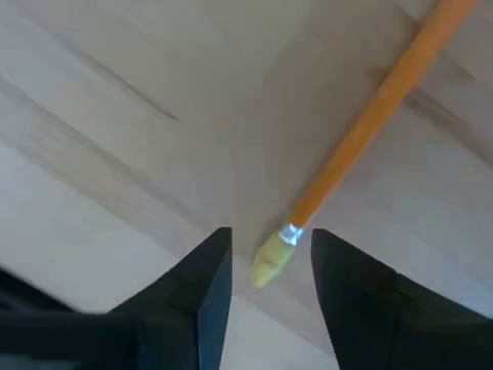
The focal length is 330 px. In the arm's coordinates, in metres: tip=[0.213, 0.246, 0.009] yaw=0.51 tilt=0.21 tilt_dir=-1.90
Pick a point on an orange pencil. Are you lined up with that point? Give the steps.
Orange pencil: at (372, 123)
Going straight down, the gripper lands at: (281, 215)
Gap right in the picture ≈ 0.026 m
Gap up in the picture ≈ 0.037 m
Picture right, in the arm's axes = (cos(yaw), sin(yaw)) = (cos(0.51), sin(0.51)) = (0.873, 0.488)
Picture up, in the arm's axes = (-sin(yaw), cos(yaw)) = (-0.488, 0.873)
Move = gap right × picture right + gap up × picture up = 0.026 × (0.873, 0.488) + 0.037 × (-0.488, 0.873) = (0.005, 0.045) m
Target = tip + move = (0.213, 0.246) + (0.005, 0.045) = (0.218, 0.291) m
Length of the move = √(0.005² + 0.045²) = 0.045 m
Lined up (within 0.02 m)? 0.045 ≥ 0.02, so no
